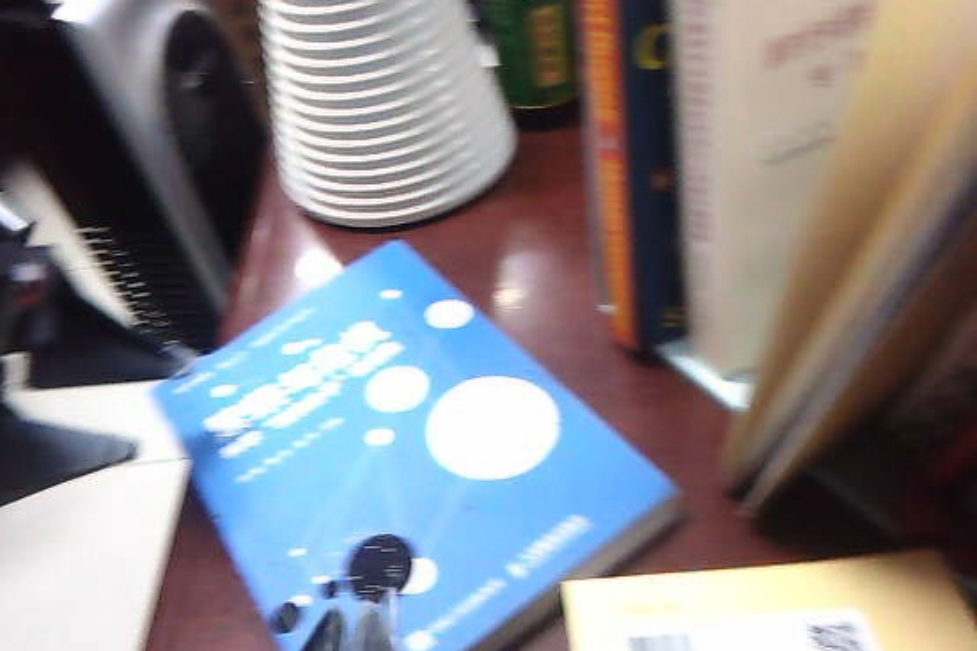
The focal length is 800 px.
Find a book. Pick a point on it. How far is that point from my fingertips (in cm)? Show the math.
Where the fingertips would meet: at (344, 627), depth: about 9.6 cm
Book: at (376, 417), depth: about 41.1 cm
Ahead = object depth - fingertip depth = 41.1 - 9.6 = 31.5 cm
Right of the fingertips: about -1.3 cm
Down from the fingertips: about 1.6 cm
Straight-line distance = sqrt(ahead^2 + right^2 + down^2) = sqrt(31.5^2 + (-1.3)^2 + 1.6^2) = 31.6 cm
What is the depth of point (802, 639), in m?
0.300
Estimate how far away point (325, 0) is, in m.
0.450
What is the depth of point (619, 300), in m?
0.394
